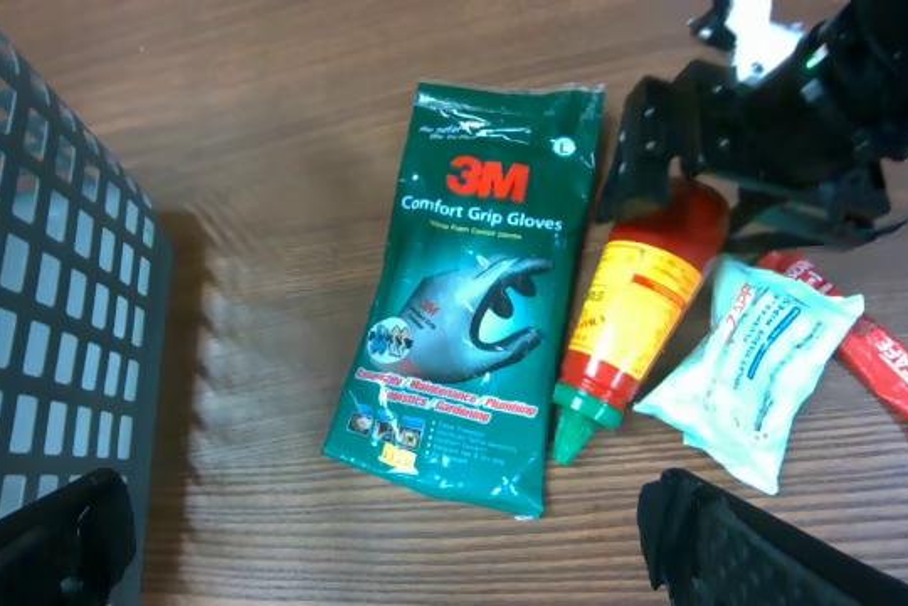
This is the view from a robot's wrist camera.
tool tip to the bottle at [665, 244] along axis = 21.4 cm
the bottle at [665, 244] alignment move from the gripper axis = Right by 14.9 cm / down by 3.0 cm
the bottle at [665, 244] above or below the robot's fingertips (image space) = Above
